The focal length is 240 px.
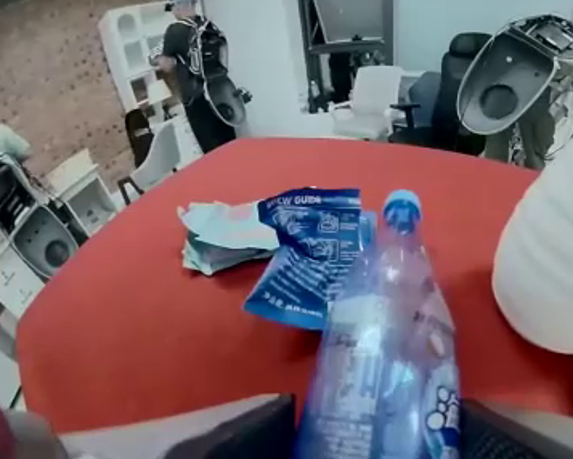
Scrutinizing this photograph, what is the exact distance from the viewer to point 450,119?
1463 millimetres

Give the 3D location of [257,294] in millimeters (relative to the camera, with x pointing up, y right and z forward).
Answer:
(-39, -19, 149)

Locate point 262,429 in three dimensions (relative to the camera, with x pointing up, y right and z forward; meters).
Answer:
(-0.062, -0.012, 0.065)

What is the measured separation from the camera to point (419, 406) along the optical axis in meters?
0.06

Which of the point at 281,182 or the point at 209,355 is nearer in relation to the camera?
the point at 209,355

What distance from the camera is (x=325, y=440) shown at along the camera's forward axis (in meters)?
0.06

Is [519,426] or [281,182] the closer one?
[519,426]

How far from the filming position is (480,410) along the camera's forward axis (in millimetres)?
49

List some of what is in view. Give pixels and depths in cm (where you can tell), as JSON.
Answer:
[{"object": "blue wrapper", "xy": [305, 255], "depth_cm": 16.5}, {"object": "plastic bottle", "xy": [376, 376]}]

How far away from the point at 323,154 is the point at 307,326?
0.34 metres

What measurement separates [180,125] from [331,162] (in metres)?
2.34

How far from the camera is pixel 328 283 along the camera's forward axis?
0.504 ft

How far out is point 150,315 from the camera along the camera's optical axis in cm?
22.3

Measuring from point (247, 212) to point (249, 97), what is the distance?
2.27 m

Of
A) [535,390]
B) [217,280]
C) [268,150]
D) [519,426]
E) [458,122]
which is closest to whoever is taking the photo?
[519,426]

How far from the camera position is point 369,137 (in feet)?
6.44

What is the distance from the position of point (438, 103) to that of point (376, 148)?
162.5cm

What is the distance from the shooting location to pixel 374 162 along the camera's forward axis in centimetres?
34.9
